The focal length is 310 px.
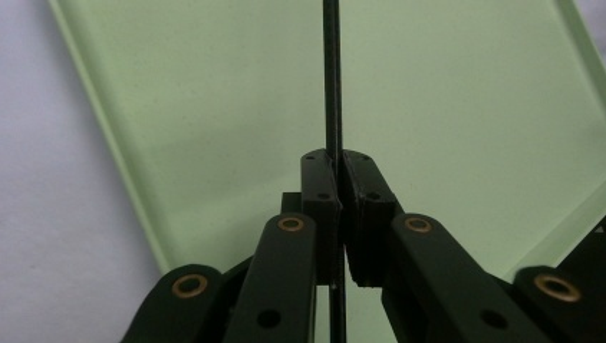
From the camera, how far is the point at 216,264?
122 millimetres

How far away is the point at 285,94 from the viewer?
0.15m

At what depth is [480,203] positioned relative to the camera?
0.19 m

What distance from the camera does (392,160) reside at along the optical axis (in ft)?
0.56

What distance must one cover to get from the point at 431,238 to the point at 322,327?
0.247ft

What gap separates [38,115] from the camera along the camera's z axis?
0.372ft

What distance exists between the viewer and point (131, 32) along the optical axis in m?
0.13

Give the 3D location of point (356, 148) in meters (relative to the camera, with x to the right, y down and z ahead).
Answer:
(0.028, -0.012, 0.162)

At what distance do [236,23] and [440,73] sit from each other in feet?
0.43

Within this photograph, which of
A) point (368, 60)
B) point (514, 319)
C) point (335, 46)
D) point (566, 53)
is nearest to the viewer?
point (514, 319)

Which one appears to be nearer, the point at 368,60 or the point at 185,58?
the point at 185,58

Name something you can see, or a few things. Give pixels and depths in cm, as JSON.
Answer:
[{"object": "chopstick", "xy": [331, 79], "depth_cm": 10.1}]

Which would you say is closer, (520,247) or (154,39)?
(154,39)

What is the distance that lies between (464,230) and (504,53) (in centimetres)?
15.0

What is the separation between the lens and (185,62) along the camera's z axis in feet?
0.44

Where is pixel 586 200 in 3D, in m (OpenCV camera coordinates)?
(0.222, 0.022, 0.241)

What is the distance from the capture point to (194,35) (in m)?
0.14

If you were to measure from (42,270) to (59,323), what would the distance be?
19 mm
